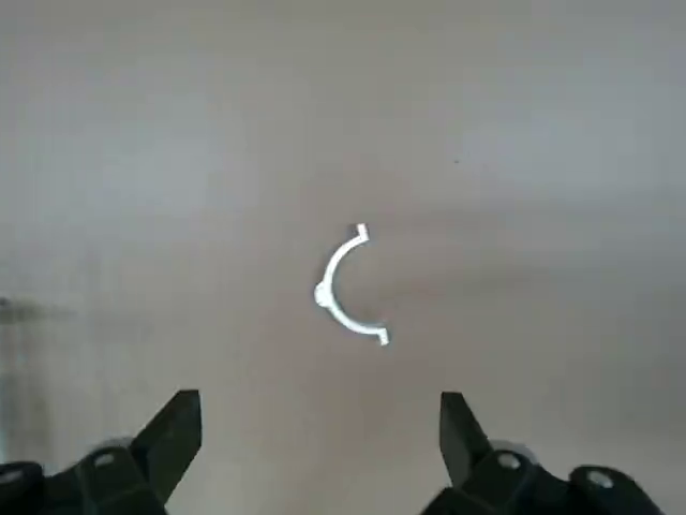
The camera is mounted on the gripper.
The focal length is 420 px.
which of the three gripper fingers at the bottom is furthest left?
Only two fingers are visible, not three.

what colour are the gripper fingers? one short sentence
The gripper fingers are black.

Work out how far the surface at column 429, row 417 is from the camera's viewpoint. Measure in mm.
541

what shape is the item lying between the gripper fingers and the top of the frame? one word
Curved

